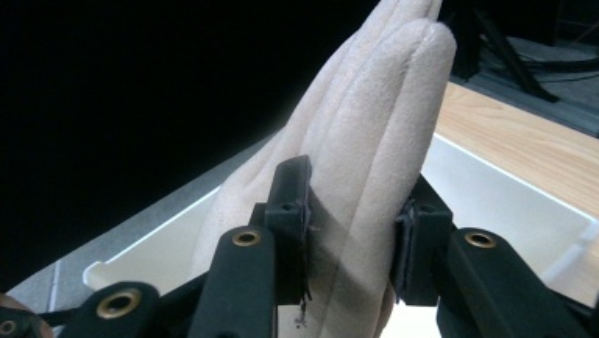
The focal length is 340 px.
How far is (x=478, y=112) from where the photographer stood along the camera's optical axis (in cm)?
44.5

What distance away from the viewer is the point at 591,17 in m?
1.097

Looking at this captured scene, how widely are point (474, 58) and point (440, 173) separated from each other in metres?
1.305

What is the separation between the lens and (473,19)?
4.170 feet

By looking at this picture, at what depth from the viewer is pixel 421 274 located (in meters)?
0.078

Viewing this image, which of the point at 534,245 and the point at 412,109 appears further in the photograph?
the point at 534,245

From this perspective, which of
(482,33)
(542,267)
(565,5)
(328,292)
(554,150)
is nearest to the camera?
(328,292)

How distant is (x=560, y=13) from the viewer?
1.092m

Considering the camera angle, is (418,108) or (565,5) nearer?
(418,108)

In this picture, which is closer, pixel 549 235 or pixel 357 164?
pixel 357 164

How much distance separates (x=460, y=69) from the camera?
4.427 feet

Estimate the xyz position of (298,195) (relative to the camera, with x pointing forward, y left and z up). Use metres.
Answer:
(0.080, 0.000, -0.006)

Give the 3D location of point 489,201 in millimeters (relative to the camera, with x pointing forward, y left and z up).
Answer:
(233, -133, -23)

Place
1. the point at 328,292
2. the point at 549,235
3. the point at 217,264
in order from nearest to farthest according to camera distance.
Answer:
the point at 217,264, the point at 328,292, the point at 549,235

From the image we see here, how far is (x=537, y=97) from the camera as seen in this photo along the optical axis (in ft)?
3.962

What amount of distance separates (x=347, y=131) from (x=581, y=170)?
38.3 centimetres

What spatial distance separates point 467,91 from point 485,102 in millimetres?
36

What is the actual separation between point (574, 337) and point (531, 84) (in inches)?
57.55

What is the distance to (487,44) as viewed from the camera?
51.84 inches

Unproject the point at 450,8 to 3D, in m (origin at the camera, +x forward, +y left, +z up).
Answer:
(1.221, -0.552, 0.589)

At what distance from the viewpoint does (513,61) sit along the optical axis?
1.232 m

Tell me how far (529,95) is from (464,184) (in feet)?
4.102

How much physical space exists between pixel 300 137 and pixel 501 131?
1.256ft
